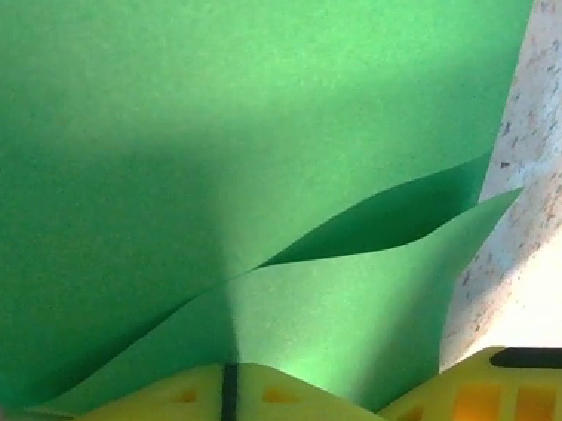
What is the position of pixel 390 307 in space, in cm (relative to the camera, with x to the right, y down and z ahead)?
(2.2, 1.9, 11.9)

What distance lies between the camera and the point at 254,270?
88 millimetres

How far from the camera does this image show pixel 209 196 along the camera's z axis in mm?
76

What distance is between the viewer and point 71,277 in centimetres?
6.6

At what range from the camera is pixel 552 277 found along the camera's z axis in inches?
7.87

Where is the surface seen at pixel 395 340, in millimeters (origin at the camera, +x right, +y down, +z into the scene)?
(24, 28, 127)

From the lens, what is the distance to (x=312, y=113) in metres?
0.083

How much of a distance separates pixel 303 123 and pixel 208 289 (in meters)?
0.027

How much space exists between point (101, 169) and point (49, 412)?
33mm

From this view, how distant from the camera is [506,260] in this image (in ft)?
0.533

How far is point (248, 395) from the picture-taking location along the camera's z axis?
3.10 inches

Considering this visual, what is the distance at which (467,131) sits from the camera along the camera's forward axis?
0.378ft

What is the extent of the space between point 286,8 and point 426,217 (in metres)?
0.060

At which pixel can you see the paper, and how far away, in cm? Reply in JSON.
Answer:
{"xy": [193, 52], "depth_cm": 6.5}

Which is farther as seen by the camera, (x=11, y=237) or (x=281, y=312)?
(x=281, y=312)

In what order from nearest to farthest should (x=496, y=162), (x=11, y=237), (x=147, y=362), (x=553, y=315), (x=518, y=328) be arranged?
(x=11, y=237), (x=147, y=362), (x=496, y=162), (x=518, y=328), (x=553, y=315)

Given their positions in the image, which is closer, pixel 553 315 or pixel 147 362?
pixel 147 362

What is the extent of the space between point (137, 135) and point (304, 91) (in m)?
0.026
